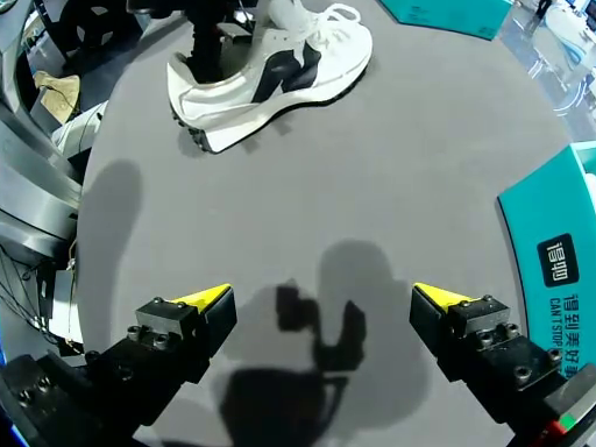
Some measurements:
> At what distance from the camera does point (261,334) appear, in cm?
22.8
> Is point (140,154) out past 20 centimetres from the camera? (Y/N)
Y.
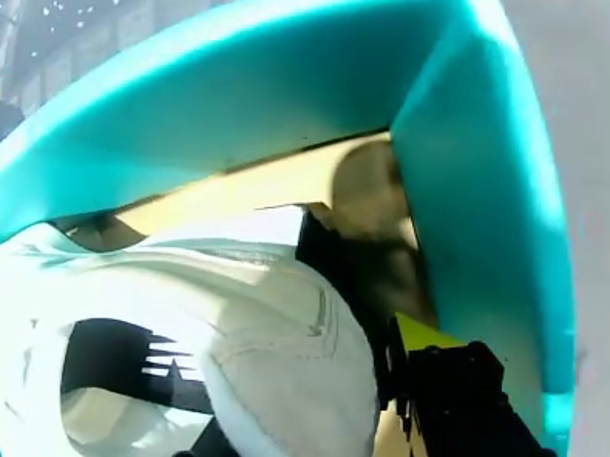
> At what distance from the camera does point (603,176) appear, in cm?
16.5
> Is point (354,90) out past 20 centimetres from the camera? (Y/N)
N.
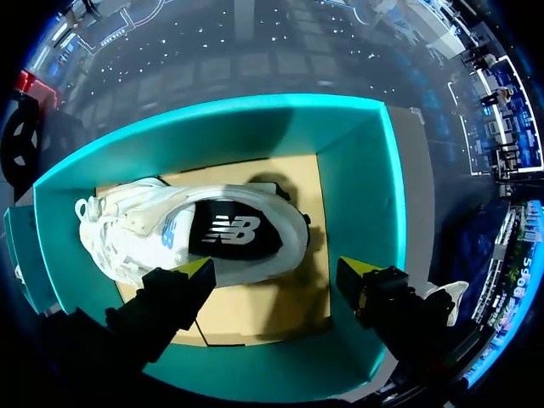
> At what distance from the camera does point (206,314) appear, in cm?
20.8
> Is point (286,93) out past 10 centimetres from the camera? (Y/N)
Y.
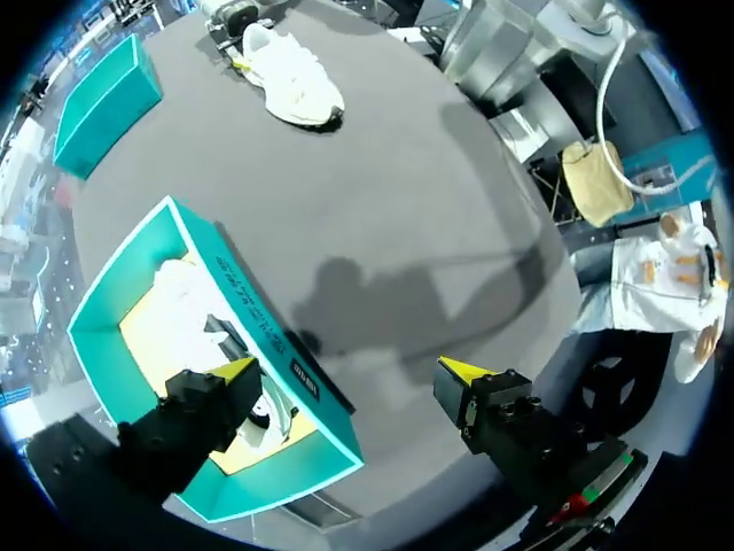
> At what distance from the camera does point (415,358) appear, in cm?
37.6
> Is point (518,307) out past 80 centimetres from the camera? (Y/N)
N.
